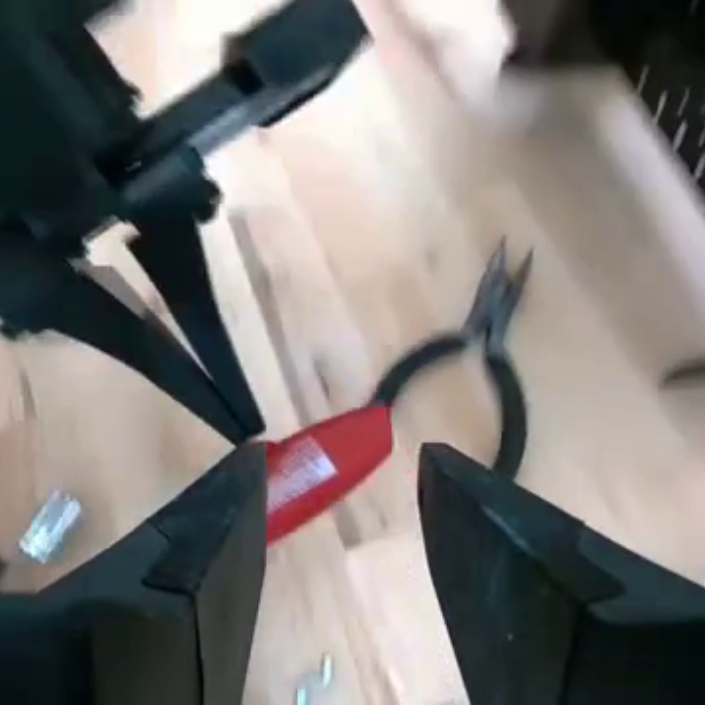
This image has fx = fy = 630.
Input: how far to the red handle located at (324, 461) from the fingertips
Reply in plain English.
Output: Straight-line range from the fingertips to the red handle located at (324, 461): 7.1 centimetres.
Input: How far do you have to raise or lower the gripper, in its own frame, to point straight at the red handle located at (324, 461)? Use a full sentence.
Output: In the gripper's frame, the vertical correction needed to align with the red handle located at (324, 461) is 3.6 centimetres down.
